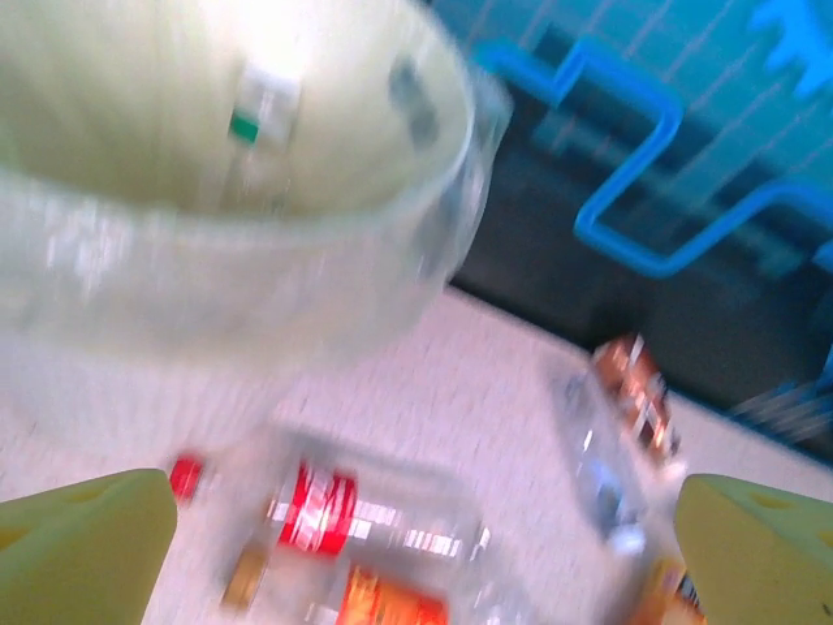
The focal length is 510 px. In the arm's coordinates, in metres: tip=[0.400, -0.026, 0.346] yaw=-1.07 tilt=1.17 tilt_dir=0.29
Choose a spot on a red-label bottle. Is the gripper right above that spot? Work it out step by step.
Red-label bottle: pixel (326, 511)
Where the gripper would land: below the picture
Offset right in the picture ≈ 0.058 m
Offset up in the picture ≈ 0.071 m
Picture right, in the arm's axes = (cos(yaw), sin(yaw)) = (cos(-1.07), sin(-1.07)) = (0.480, -0.877)
Picture up, in the arm's axes = (-sin(yaw), cos(yaw)) = (0.877, 0.480)
Move = offset right * picture right + offset up * picture up = 0.058 * (0.480, -0.877) + 0.071 * (0.877, 0.480) = (0.090, -0.017) m
New position = tip + move = (0.400, -0.026) + (0.090, -0.017) = (0.490, -0.043) m
Length of the move = sqrt(0.090^2 + (-0.017)^2) = 0.092 m
Lined up (within 0.02 m)? 0.092 >= 0.02, so no
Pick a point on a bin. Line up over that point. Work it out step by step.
Bin: pixel (430, 195)
Where the gripper would land: below the picture
Offset right in the picture ≈ 0.019 m
Offset up in the picture ≈ 0.129 m
Picture right, in the arm's axes = (cos(yaw), sin(yaw)) = (cos(-1.07), sin(-1.07)) = (0.480, -0.877)
Picture up, in the arm's axes = (-sin(yaw), cos(yaw)) = (0.877, 0.480)
Move = offset right * picture right + offset up * picture up = 0.019 * (0.480, -0.877) + 0.129 * (0.877, 0.480) = (0.122, 0.045) m
New position = tip + move = (0.400, -0.026) + (0.122, 0.045) = (0.522, 0.019) m
Length of the move = sqrt(0.122^2 + 0.045^2) = 0.130 m
Lined up before the move (within 0.02 m)? 0.130 >= 0.02, so no
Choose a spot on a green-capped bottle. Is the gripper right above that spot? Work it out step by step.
Green-capped bottle: pixel (254, 111)
Where the gripper would land: below the picture
Offset right in the picture ≈ -0.062 m
Offset up in the picture ≈ 0.288 m
Picture right, in the arm's axes = (cos(yaw), sin(yaw)) = (cos(-1.07), sin(-1.07)) = (0.480, -0.877)
Picture up, in the arm's axes = (-sin(yaw), cos(yaw)) = (0.877, 0.480)
Move = offset right * picture right + offset up * picture up = -0.062 * (0.480, -0.877) + 0.288 * (0.877, 0.480) = (0.223, 0.193) m
New position = tip + move = (0.400, -0.026) + (0.223, 0.193) = (0.623, 0.167) m
Length of the move = sqrt(0.223^2 + 0.193^2) = 0.295 m
Lined up (within 0.02 m)? 0.295 >= 0.02, so no
